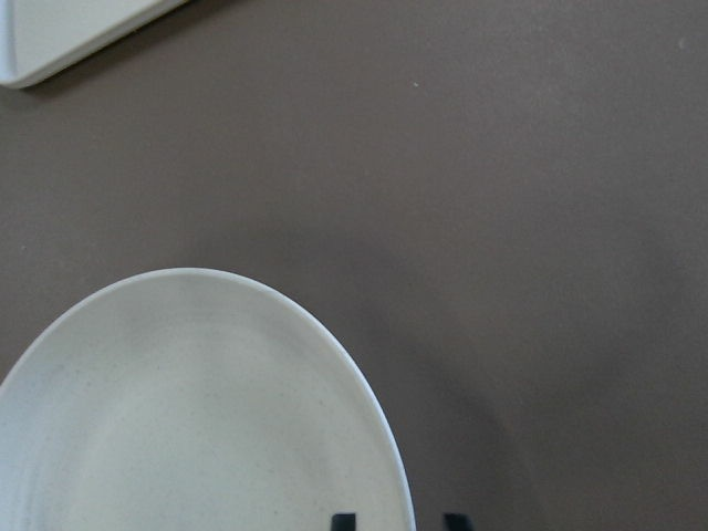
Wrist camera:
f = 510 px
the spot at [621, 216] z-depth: 185 mm
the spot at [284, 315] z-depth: 200 mm
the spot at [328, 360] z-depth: 195 mm
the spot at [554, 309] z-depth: 185 mm
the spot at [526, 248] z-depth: 193 mm
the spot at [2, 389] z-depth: 222 mm
